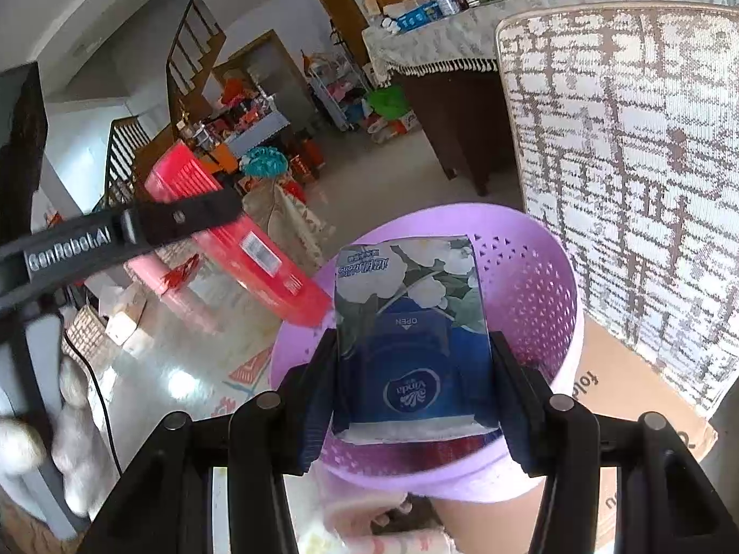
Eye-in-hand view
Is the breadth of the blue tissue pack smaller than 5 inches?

Yes

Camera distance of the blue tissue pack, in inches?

About 4.0 inches

